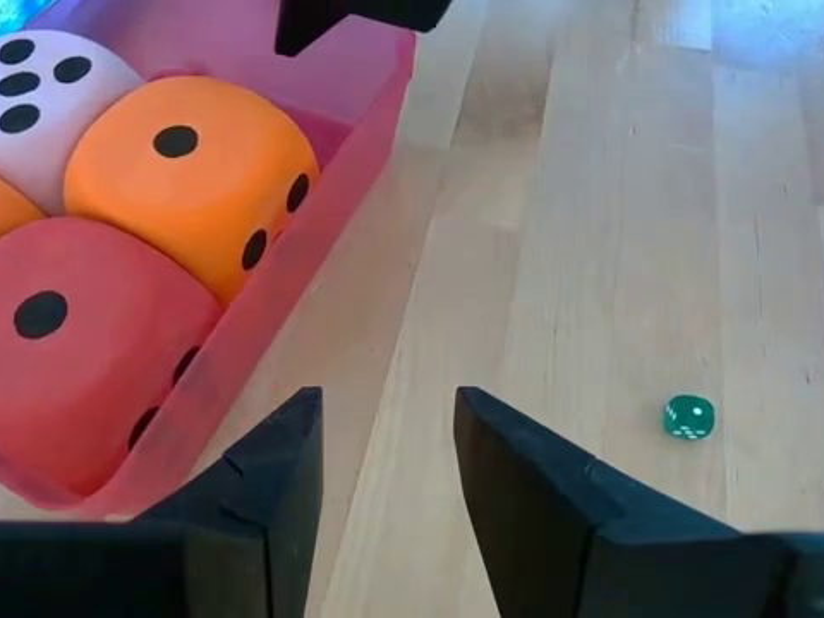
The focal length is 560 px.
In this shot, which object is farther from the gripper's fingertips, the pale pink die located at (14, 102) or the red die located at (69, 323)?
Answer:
The pale pink die.
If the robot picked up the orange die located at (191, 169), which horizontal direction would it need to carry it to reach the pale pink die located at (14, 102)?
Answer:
Left.
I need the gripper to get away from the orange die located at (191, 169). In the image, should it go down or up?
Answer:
Down.
